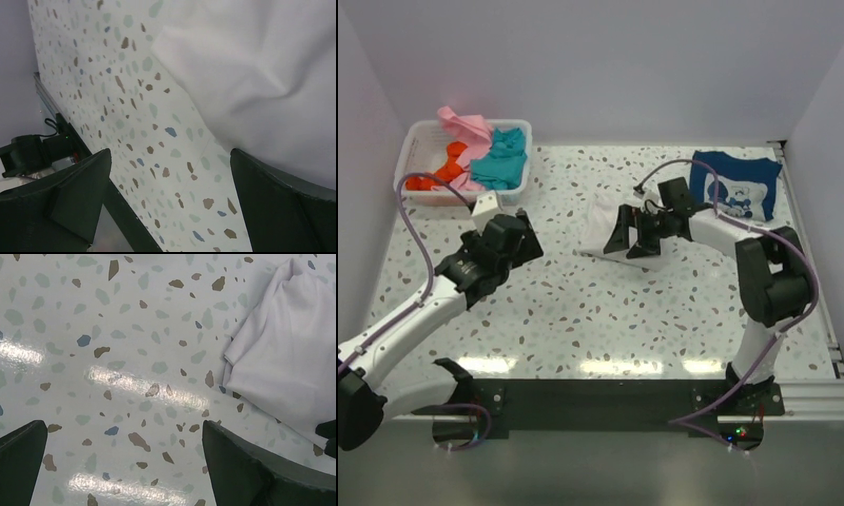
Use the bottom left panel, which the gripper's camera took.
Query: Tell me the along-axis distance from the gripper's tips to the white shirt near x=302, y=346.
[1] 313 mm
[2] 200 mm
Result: 2
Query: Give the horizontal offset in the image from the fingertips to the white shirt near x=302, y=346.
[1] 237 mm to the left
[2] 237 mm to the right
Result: 2
